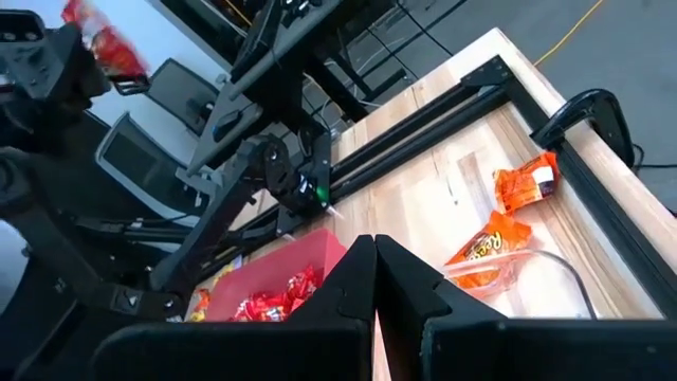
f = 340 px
To centre the red-orange candy packet seen at (504, 236) in view, should the wrist camera pan right or left?
Answer:
right
Pushed sideways the long way to the frame's border, which border does the orange packet seen at (527, 183) hit, left or right?
Answer:
left
